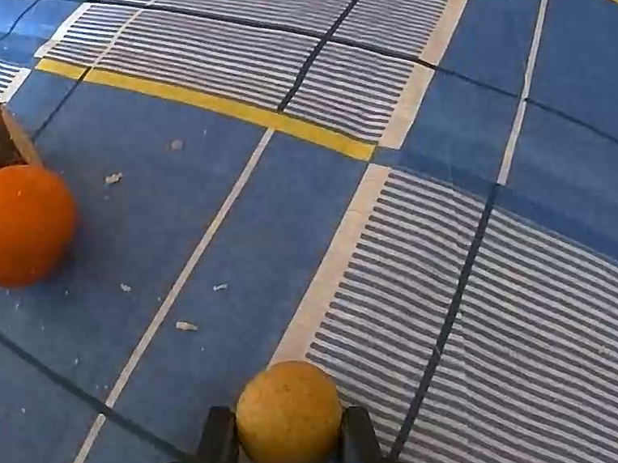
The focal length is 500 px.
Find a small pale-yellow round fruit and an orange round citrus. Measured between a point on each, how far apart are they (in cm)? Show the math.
Small pale-yellow round fruit: pixel (290, 415), depth ≈ 10.9 cm
Orange round citrus: pixel (20, 218), depth ≈ 12.8 cm
Offset across the image ≈ 9.1 cm
Depth offset = 12.8 − 10.9 = 1.9 cm
Straight-line distance = √(offset across the image² + depth offset²) = √(9.1² + 1.9²) = 9.3 cm
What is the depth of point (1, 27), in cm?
21.7
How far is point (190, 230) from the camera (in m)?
0.154
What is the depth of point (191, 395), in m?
0.133
